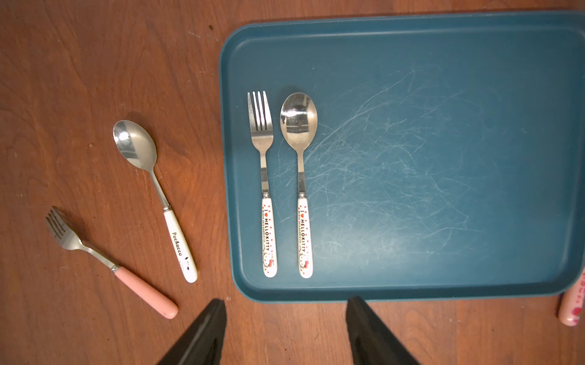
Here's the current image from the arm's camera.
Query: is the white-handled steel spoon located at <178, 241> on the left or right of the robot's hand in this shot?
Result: left
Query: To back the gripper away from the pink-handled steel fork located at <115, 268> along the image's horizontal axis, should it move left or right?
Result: right
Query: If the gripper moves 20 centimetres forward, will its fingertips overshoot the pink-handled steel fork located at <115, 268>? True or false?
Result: true
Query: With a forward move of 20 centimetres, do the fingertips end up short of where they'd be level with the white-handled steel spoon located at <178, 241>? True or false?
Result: false
